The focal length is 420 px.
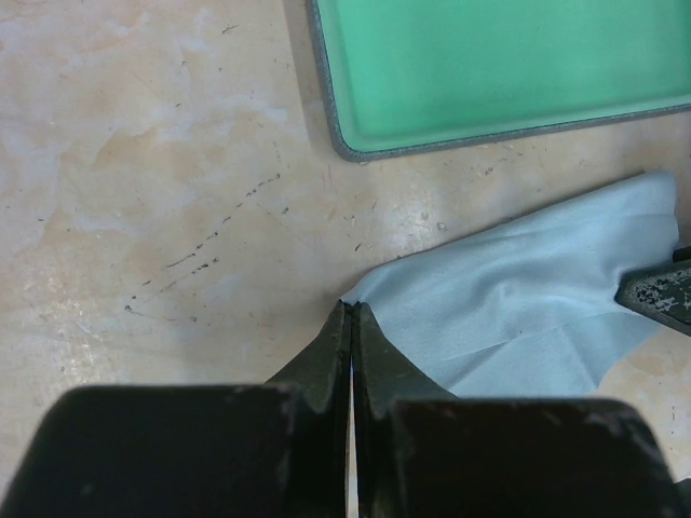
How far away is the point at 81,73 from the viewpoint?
0.435ft

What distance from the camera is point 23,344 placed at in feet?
0.438

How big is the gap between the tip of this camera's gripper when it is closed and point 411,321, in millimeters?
22

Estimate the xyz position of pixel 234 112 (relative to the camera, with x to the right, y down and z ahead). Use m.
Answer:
(-0.039, -0.050, 0.142)

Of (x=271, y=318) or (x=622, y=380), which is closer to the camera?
(x=271, y=318)

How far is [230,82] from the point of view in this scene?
141 millimetres

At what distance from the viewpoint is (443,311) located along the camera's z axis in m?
0.157

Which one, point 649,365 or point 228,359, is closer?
point 228,359

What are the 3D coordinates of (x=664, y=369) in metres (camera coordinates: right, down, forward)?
(0.136, 0.048, 0.181)

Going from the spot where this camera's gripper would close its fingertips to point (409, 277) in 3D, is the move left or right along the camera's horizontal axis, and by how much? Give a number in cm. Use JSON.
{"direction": "right", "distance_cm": 2.0}

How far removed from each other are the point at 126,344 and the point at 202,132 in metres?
0.075

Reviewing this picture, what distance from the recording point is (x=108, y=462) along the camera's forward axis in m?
0.031

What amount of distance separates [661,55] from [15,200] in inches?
9.59

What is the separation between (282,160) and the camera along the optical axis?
14.6 centimetres

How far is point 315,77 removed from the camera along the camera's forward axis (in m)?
0.147

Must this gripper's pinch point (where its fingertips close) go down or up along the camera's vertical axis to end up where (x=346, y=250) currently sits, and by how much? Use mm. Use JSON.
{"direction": "up", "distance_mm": 22}

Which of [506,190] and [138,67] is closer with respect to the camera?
[138,67]

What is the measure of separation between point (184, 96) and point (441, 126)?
0.090 m

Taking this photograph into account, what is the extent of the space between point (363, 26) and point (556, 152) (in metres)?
0.089

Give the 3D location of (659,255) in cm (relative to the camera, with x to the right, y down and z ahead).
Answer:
(12.5, -0.2, 16.9)

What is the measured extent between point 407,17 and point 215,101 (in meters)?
0.075

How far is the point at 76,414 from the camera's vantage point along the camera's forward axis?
3.3 centimetres

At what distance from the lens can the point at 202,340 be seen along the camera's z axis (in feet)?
0.472

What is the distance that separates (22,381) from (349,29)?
16.0 cm

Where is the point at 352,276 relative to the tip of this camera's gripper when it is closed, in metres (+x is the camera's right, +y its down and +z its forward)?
(0.000, -0.013, 0.003)
